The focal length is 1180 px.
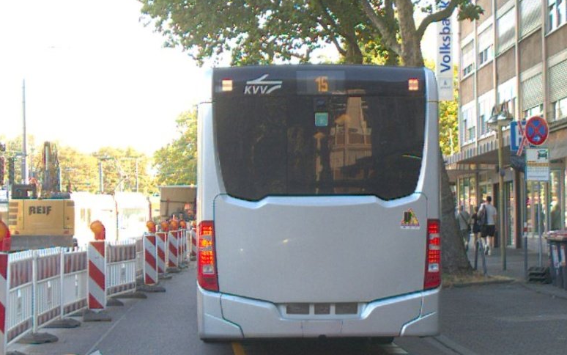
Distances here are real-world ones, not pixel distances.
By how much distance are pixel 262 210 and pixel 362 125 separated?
1.27m

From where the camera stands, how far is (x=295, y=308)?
11633 millimetres

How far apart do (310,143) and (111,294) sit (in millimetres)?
10508

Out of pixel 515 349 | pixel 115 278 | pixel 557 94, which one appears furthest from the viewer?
pixel 557 94

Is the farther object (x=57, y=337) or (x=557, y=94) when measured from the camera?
(x=557, y=94)

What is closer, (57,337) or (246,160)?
(246,160)

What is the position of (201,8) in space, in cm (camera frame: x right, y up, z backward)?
(-244, 479, -3541)

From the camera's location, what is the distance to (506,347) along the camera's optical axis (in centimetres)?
1456

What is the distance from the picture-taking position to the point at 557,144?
96.5 feet

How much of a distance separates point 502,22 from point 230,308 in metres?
36.0

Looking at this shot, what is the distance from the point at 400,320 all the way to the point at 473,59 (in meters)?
40.6

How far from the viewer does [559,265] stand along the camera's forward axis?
2352 cm

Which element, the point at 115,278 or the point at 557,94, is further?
the point at 557,94

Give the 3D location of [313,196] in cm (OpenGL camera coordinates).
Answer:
(29, -18, -1160)

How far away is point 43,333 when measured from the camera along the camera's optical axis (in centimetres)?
1504

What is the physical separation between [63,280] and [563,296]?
31.0ft

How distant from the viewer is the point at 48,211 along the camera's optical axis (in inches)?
1741

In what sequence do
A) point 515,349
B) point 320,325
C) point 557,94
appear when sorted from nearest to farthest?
1. point 320,325
2. point 515,349
3. point 557,94

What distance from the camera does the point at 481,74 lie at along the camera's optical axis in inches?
1953

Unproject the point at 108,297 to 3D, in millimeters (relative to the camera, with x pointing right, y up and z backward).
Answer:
(-2755, -1792, -18458)

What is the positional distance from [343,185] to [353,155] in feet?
1.05

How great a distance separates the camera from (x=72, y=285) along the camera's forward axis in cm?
1807

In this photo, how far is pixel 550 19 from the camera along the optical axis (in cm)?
3918
